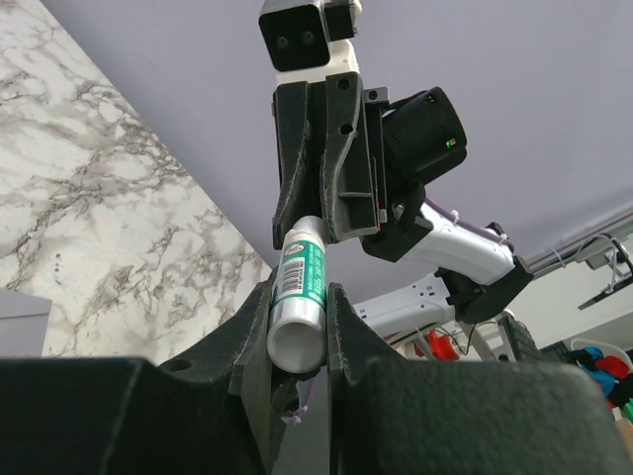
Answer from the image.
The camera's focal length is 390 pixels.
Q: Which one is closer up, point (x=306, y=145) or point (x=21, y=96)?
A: point (x=306, y=145)
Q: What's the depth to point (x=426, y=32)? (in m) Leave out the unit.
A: 0.660
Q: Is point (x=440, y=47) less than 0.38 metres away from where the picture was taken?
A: no
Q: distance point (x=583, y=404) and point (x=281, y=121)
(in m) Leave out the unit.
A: 0.228
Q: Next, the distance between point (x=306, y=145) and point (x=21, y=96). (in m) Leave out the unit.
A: 0.542
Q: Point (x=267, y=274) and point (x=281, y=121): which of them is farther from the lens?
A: point (x=267, y=274)
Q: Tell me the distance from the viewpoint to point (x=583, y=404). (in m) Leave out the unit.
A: 0.032
